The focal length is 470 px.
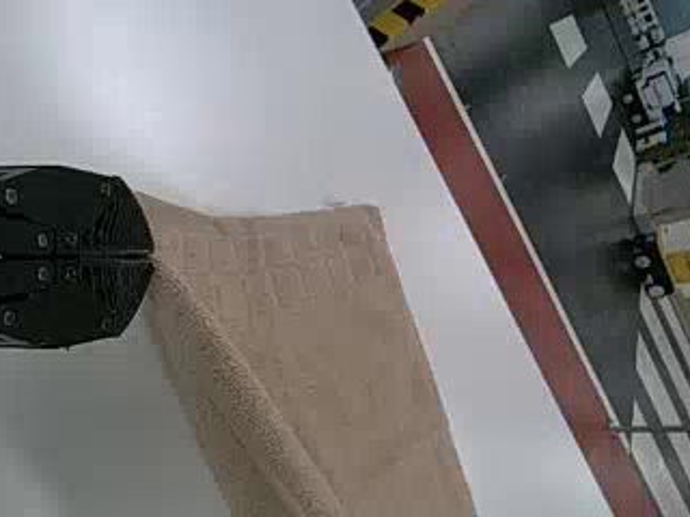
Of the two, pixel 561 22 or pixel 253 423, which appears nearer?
pixel 253 423

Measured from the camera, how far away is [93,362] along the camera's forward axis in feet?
0.78

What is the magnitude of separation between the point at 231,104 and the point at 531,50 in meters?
5.12

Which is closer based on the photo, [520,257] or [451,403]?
[451,403]

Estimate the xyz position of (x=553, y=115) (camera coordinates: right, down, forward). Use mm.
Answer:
(1964, -1364, 4572)

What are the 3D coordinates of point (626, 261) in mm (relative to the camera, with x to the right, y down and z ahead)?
(2919, 34, 5078)

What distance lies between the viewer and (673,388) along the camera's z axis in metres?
4.86

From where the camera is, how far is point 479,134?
305.5cm

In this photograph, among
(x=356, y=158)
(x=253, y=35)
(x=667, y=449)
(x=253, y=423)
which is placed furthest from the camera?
(x=667, y=449)

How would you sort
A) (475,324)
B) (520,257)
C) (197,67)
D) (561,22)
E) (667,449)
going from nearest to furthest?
(197,67) → (475,324) → (520,257) → (667,449) → (561,22)

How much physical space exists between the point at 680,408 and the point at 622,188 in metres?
2.66

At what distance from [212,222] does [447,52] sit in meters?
3.12

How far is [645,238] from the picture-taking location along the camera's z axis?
17.812ft

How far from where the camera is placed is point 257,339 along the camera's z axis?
0.32m

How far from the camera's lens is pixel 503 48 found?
4021 mm

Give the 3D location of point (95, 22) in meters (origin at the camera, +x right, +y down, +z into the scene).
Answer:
(-0.164, -0.156, 0.293)

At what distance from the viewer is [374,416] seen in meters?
0.38

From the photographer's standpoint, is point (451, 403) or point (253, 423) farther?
point (451, 403)

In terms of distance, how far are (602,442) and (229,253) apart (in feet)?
11.55

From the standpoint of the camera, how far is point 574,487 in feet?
2.02

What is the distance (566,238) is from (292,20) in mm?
3762

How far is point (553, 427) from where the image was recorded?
617mm

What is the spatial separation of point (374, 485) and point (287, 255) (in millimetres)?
190
